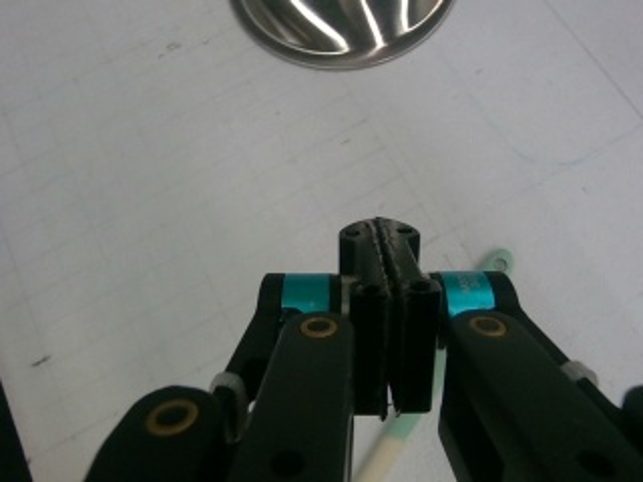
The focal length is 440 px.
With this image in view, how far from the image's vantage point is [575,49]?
24.7cm

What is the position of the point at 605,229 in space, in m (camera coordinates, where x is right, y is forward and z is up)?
(0.147, 0.221, 0.006)

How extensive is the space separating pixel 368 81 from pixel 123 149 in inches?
5.88

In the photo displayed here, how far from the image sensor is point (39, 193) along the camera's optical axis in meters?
0.26

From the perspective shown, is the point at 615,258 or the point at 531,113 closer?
the point at 615,258

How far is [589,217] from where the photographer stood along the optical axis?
8.79 inches

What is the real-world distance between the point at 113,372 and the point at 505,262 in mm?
210

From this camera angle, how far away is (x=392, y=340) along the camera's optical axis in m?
0.08

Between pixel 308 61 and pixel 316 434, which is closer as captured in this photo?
pixel 316 434

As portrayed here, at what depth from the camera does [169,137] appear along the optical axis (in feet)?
0.84

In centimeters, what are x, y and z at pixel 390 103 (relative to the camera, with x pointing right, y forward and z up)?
(4.0, 24.9, 7.9)

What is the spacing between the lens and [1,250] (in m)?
0.25

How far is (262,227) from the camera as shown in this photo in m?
0.24

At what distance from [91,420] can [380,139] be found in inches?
8.35

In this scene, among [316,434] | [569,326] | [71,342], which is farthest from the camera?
[71,342]

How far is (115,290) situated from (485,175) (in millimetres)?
209

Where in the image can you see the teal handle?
(495,264)

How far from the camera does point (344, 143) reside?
246 millimetres
